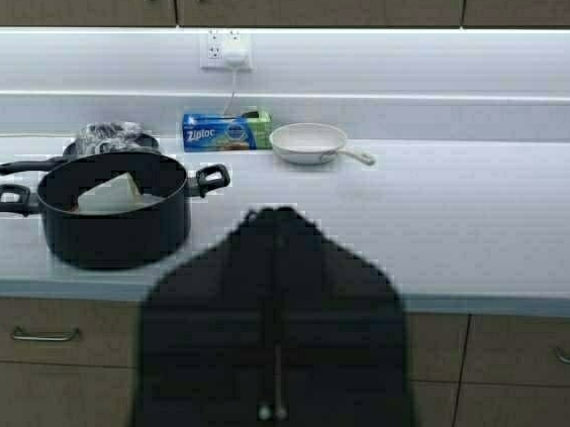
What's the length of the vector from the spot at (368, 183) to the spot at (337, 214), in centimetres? 13.6
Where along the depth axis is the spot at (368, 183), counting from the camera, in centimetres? 118.7
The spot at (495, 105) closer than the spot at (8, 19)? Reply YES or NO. NO
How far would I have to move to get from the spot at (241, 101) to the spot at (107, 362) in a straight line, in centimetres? 60.1
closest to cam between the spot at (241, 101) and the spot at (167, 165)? spot at (167, 165)
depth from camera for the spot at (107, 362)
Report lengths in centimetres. 101.4
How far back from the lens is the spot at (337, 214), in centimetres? 108.1
